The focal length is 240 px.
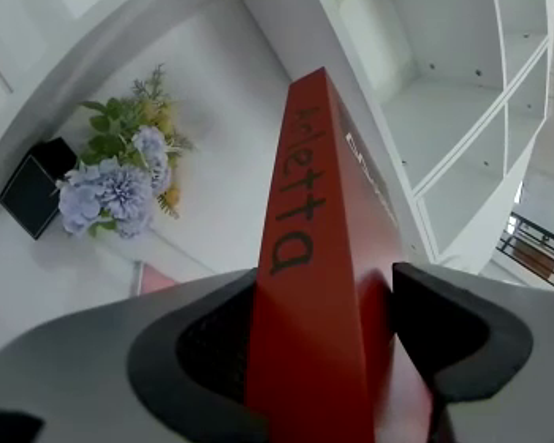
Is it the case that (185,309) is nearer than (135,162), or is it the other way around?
(185,309)

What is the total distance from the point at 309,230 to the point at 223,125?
39.6 centimetres

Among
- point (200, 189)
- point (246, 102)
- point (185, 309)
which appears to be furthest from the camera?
point (200, 189)

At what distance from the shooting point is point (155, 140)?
25.2cm

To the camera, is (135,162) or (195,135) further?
(195,135)

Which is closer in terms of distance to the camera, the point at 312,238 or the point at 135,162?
the point at 312,238

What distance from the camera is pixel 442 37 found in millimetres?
310

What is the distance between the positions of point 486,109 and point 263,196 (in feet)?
1.635

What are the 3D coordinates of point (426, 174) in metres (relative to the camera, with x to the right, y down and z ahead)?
(0.237, -0.065, 0.328)

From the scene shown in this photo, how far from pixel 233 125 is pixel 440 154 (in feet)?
1.249

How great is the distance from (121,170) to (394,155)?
1.086ft

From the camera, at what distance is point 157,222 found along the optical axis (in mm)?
500

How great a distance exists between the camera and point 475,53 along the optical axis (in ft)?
0.901

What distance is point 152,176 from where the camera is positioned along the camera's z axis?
284 mm

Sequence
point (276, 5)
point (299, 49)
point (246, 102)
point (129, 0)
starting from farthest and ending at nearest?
1. point (246, 102)
2. point (299, 49)
3. point (276, 5)
4. point (129, 0)

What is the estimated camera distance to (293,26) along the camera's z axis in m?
0.226

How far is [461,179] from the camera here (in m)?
0.541

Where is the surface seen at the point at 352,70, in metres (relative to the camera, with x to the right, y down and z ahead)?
(0.073, -0.152, 0.200)

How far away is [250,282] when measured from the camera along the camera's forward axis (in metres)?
0.087

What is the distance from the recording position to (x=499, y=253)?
9.565 feet

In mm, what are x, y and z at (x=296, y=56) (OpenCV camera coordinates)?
(21, -239, 292)

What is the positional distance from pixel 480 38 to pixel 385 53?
215 millimetres

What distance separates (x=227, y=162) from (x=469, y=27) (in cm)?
54.5
